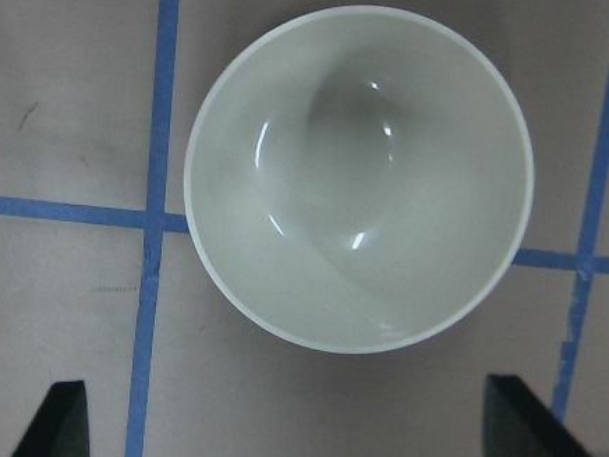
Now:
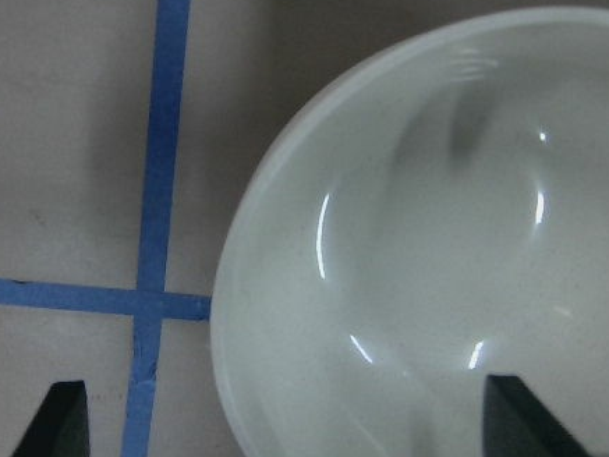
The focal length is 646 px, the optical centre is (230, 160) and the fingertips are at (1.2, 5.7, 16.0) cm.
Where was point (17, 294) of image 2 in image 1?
[68, 213]
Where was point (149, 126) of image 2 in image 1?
[154, 100]
